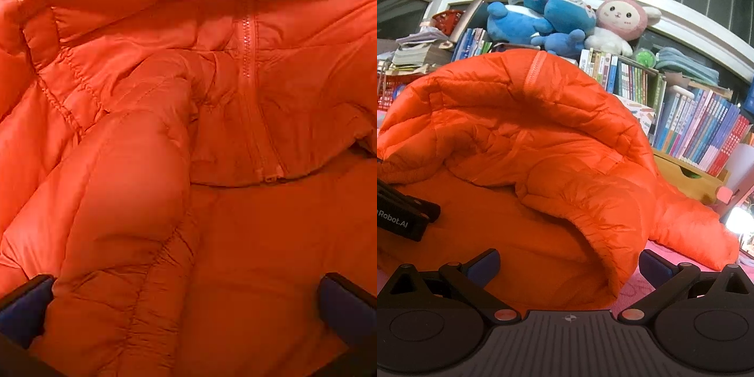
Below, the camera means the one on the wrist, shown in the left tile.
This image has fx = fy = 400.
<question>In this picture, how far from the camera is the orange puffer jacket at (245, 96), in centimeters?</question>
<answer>21.8 centimeters</answer>
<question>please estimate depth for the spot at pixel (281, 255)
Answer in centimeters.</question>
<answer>15.9 centimeters</answer>
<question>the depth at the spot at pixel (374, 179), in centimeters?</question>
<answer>18.4 centimeters</answer>
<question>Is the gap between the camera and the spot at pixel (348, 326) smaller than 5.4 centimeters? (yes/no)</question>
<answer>no</answer>
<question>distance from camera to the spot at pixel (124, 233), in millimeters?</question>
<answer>128 millimeters</answer>
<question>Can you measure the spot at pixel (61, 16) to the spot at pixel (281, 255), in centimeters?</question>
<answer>13.9 centimeters</answer>
